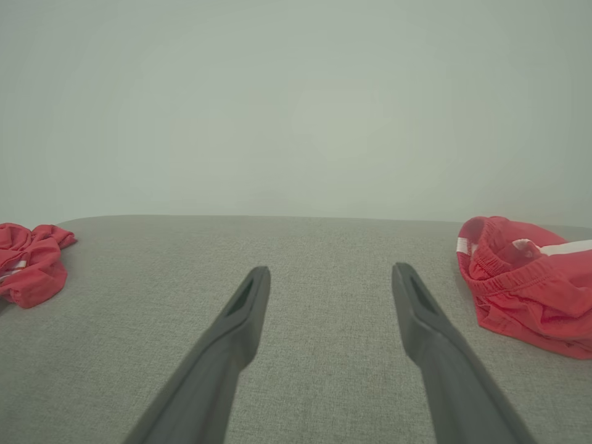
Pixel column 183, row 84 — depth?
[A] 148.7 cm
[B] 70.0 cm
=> [B] 70.0 cm
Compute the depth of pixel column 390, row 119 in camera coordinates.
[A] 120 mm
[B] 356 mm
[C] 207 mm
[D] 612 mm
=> [D] 612 mm
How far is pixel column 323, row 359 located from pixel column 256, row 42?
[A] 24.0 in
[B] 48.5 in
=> [A] 24.0 in
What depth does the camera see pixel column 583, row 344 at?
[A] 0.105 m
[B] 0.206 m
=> [B] 0.206 m
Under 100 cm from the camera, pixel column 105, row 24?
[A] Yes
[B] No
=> [A] Yes
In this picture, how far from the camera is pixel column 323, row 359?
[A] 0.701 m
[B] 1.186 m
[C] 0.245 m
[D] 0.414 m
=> [C] 0.245 m
